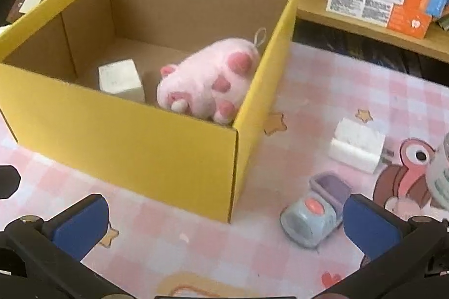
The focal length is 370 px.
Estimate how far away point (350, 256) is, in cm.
27.3
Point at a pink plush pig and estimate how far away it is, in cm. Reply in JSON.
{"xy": [207, 78], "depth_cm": 33.0}
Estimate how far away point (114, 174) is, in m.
0.300
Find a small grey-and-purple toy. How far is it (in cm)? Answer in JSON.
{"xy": [312, 210], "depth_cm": 26.1}
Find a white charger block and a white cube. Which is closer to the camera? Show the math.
White charger block: at (356, 144), depth: about 32.5 cm
White cube: at (121, 78), depth: about 37.0 cm
Depths: 32.5 < 37.0
Closer to the camera: white charger block
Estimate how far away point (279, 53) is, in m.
0.321
